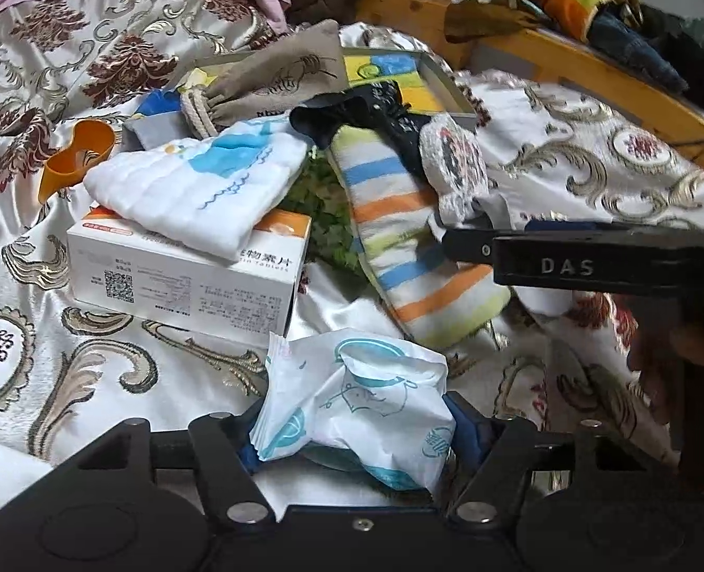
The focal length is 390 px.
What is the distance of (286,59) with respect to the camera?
264mm

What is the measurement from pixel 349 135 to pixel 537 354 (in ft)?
0.518

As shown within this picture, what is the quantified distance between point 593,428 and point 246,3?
2.951 feet

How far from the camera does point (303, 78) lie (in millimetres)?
279

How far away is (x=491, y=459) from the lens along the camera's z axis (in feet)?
0.248

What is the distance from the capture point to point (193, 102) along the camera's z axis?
0.845ft

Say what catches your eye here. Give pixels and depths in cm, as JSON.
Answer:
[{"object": "white rectangular cardboard box", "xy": [186, 269], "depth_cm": 17.3}, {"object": "crinkled white-and-teal tissue packet", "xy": [359, 405], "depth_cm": 12.6}]

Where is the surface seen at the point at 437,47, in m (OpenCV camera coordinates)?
(0.151, -0.437, 0.607)

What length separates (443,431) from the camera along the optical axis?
0.118 metres

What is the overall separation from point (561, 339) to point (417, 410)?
0.156 metres

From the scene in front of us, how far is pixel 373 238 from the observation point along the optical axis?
0.712ft

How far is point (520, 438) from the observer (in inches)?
3.41

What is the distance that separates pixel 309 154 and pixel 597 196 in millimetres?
322

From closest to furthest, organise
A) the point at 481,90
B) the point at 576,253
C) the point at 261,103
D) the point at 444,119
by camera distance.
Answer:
the point at 576,253
the point at 444,119
the point at 261,103
the point at 481,90

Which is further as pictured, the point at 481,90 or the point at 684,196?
the point at 481,90

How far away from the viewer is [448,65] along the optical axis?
1.900 ft

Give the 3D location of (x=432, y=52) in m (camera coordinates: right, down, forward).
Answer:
(0.133, -0.396, 0.568)

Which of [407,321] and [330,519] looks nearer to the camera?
[330,519]
